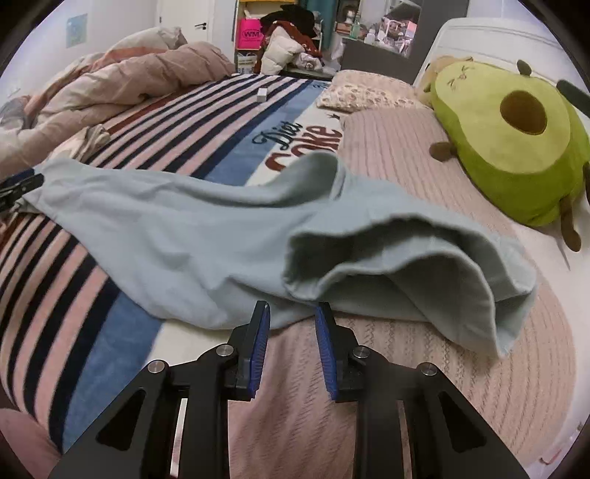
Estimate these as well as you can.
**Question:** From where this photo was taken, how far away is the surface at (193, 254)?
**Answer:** It's about 19.3 cm away.

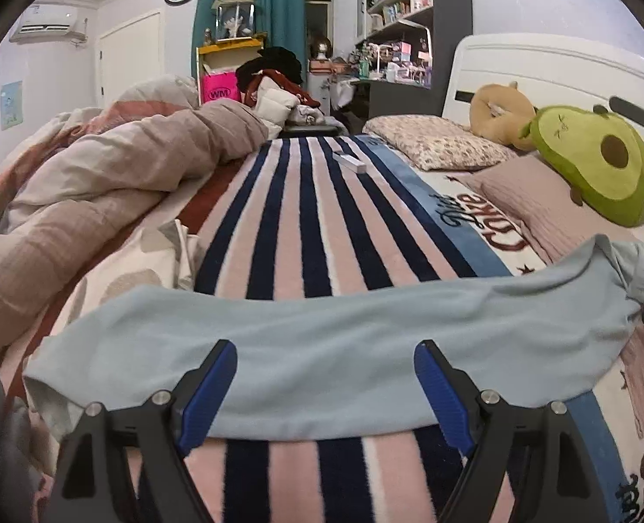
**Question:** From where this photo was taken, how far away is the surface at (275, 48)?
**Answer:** It's about 142.5 cm away.

